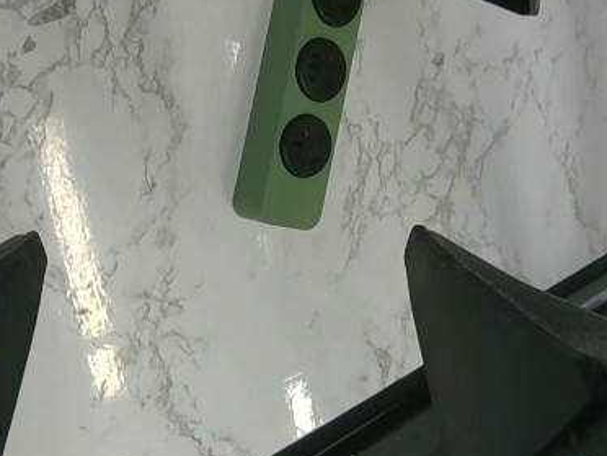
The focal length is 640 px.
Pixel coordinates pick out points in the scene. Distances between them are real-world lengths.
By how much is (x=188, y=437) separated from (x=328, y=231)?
0.156 metres

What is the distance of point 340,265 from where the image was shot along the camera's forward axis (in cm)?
44.4

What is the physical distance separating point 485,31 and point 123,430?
383mm

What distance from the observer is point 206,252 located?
37.5 centimetres

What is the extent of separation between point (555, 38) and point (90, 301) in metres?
0.444

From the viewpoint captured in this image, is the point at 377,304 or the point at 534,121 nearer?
the point at 377,304

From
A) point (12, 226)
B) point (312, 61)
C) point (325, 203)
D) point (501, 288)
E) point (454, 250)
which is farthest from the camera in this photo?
point (325, 203)

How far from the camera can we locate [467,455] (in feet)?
0.392

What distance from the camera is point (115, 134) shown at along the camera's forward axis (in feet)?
1.069

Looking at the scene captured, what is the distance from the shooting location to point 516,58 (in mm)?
528

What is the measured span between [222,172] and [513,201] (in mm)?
288

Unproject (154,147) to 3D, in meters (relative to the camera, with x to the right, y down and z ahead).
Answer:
(-0.082, -0.044, 0.341)

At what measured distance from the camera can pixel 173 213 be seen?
356 millimetres

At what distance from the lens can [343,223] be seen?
439mm

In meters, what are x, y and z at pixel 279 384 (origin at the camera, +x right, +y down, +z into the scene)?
(-0.017, 0.102, 0.430)

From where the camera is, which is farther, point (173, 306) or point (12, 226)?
point (173, 306)

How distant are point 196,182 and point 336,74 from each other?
104 millimetres

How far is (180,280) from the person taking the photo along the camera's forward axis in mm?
367

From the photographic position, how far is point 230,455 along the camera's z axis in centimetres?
41.4

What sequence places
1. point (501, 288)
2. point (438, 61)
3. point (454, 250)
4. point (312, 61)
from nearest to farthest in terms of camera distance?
point (501, 288)
point (454, 250)
point (312, 61)
point (438, 61)

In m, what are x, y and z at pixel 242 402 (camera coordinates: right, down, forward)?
(-0.040, 0.109, 0.412)

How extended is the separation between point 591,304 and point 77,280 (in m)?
0.517
